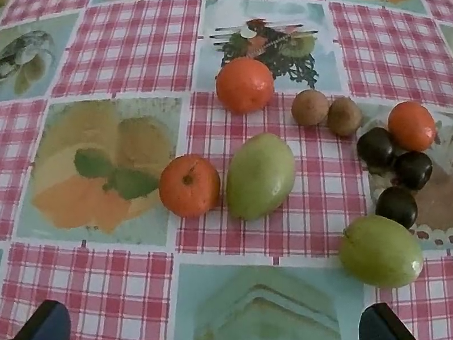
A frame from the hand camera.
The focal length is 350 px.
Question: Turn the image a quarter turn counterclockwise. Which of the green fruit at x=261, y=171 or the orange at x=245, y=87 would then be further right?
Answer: the green fruit

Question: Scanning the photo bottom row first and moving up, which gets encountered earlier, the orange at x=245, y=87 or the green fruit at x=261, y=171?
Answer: the green fruit

